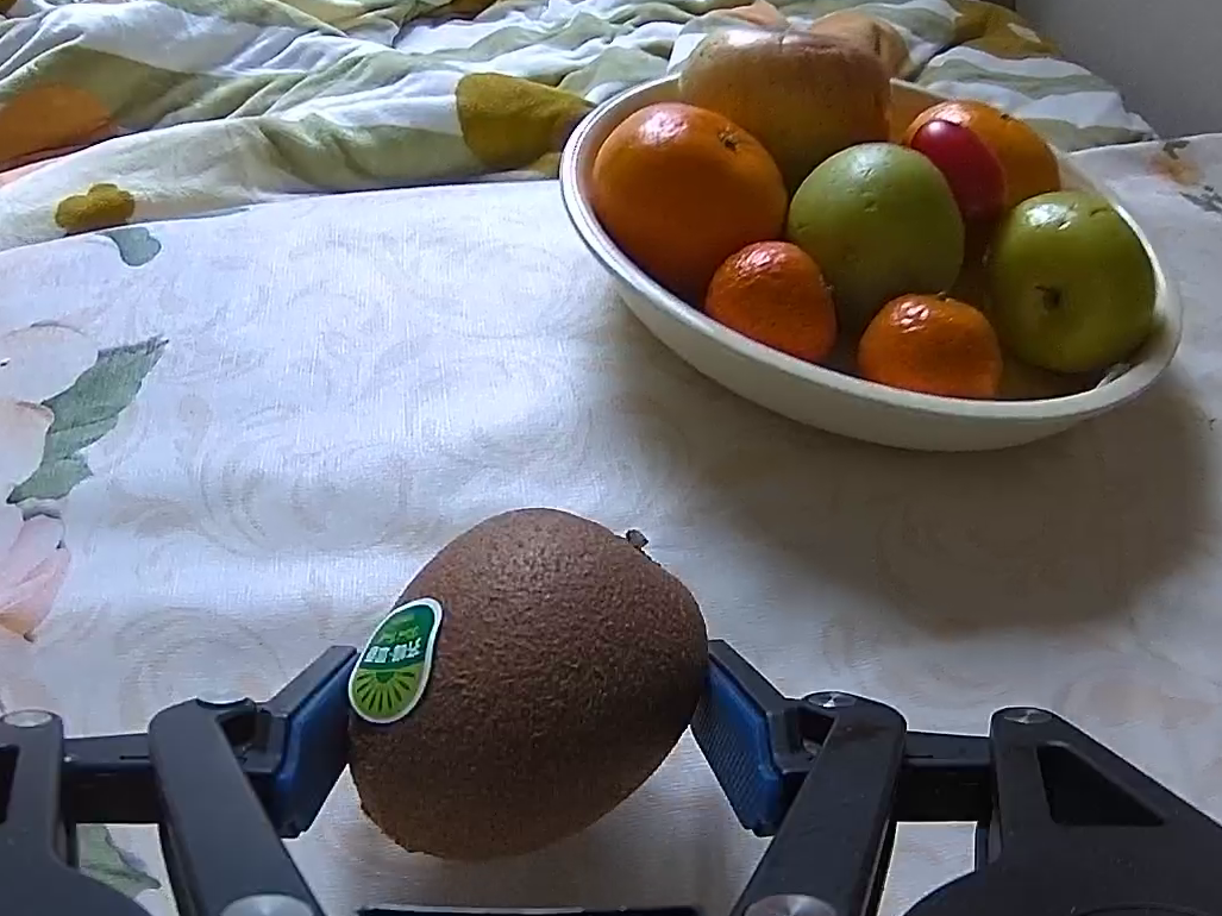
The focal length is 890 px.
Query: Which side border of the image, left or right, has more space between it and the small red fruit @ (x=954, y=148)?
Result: left
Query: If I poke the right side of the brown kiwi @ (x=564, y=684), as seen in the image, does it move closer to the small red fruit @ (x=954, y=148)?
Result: no
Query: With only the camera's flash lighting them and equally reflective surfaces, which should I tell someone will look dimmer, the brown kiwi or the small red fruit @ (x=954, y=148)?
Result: the small red fruit
